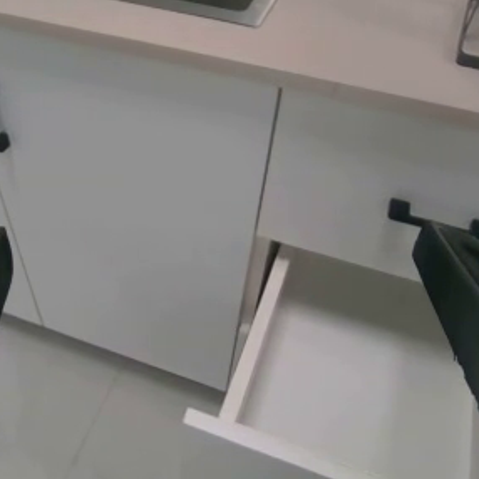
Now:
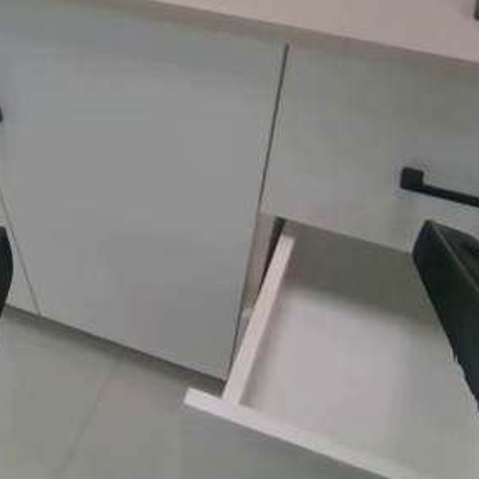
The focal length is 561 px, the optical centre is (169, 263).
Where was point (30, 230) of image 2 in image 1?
[35, 246]
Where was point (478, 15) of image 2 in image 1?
[460, 60]
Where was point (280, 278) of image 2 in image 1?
[276, 297]
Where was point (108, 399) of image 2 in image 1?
[109, 407]
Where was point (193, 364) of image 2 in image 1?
[192, 375]
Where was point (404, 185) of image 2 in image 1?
[391, 215]
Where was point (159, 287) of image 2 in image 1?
[160, 302]
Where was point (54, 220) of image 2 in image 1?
[58, 238]
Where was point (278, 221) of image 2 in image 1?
[274, 245]
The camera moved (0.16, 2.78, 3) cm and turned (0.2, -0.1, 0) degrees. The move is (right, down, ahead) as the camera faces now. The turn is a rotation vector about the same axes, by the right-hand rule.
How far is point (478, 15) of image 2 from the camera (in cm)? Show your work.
Same point in image 1: (460, 60)
Lens distortion: small
Corrected for the turn = (460, 60) rotated by (-0.2, 0.1, 0) degrees = (461, 62)
Shift in y = 62 − 15 = 47 px
Pixels from centre = 62 − 263 = -201 px
Depth = (focal length × move down − pixels from centre × move ahead) / shift = (561 × 2.78 − (-201) × 3) / 47 = (1559.58 − (-603)) / 47 = 2162.58 / 47 = 46.0 cm
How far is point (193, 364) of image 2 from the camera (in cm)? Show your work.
Same point in image 1: (192, 375)
Lens distortion: small
Corrected for the turn = (192, 375) rotated by (-0.2, 0.1, 0) degrees = (193, 377)
Shift in y = 377 − 364 = 13 px
Pixels from centre = 377 − 263 = 114 px
Depth = (focal length × move down − pixels from centre × move ahead) / shift = (561 × 2.78 − 114 × 3) / 13 = (1559.58 − 342) / 13 = 1217.58 / 13 = 93.7 cm
